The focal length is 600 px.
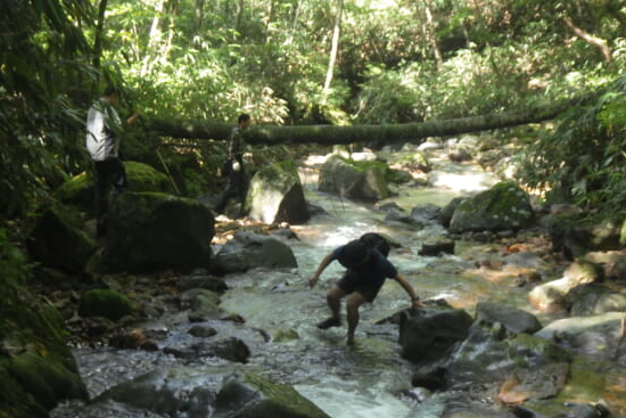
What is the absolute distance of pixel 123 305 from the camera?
6.15 m

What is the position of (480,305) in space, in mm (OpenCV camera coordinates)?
(1912, 1102, 6752)

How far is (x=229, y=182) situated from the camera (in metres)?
10.9

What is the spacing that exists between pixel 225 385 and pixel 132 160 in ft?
23.0

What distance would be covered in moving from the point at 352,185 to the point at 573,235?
5957 millimetres

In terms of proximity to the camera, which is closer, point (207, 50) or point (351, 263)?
point (351, 263)

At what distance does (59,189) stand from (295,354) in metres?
4.48

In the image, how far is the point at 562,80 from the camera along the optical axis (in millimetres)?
14970

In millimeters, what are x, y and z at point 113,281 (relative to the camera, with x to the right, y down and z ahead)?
(-2341, 854, 7016)

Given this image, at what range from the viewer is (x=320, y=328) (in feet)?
21.4

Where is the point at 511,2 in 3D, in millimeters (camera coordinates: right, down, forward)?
(6828, -7082, 20373)

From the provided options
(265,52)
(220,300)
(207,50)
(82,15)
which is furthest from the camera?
(265,52)

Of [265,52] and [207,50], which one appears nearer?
[207,50]

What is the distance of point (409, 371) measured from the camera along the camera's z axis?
18.1ft

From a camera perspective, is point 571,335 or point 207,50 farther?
point 207,50

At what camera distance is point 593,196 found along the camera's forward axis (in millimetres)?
8300

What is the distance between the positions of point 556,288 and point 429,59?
55.4 ft

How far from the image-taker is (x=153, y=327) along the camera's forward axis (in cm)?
603

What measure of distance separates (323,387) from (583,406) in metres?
2.07

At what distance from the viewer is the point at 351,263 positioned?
5.89 metres

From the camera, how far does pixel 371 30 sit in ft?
77.5

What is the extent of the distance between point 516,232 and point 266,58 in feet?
27.7

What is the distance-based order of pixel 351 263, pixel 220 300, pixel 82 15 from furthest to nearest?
1. pixel 220 300
2. pixel 351 263
3. pixel 82 15
